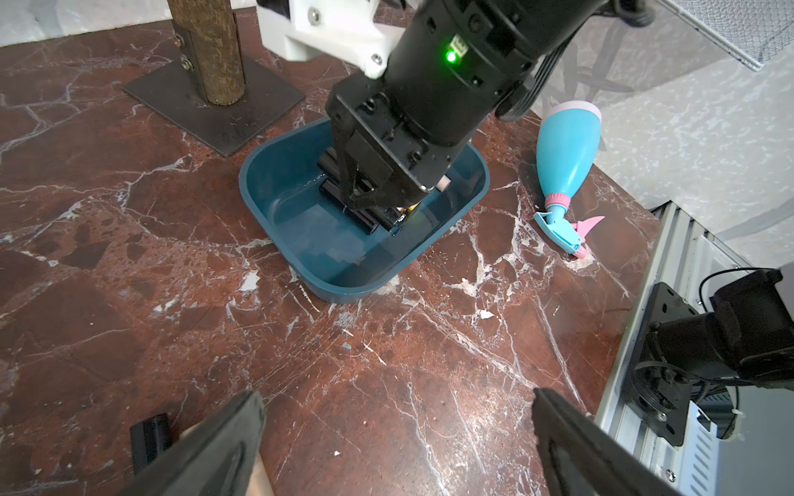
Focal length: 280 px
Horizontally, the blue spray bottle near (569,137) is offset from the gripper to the right.
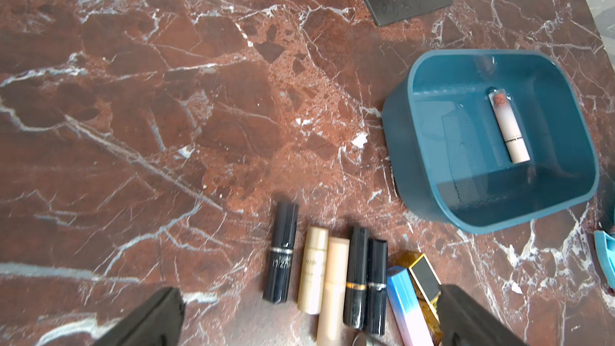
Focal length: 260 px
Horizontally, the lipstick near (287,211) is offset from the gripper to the left.
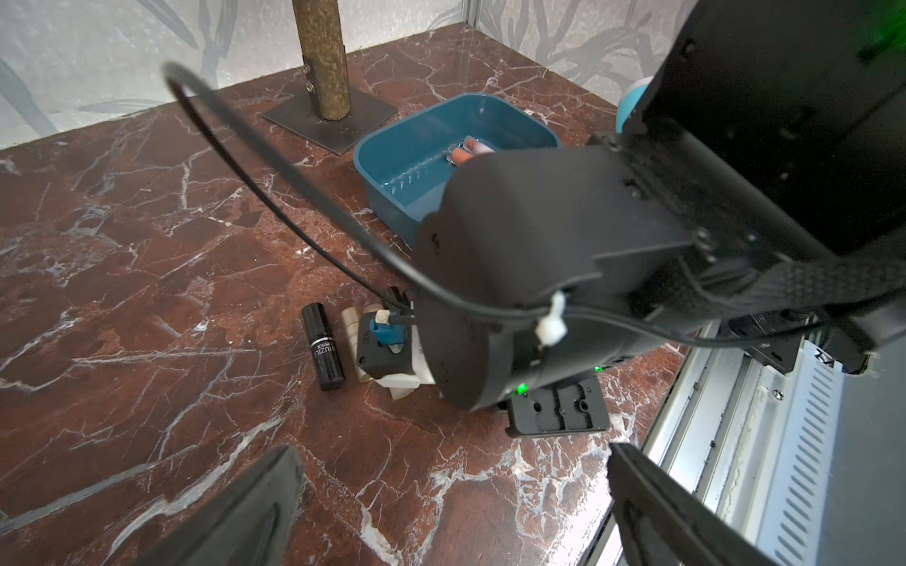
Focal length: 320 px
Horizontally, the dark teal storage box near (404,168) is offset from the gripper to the left.
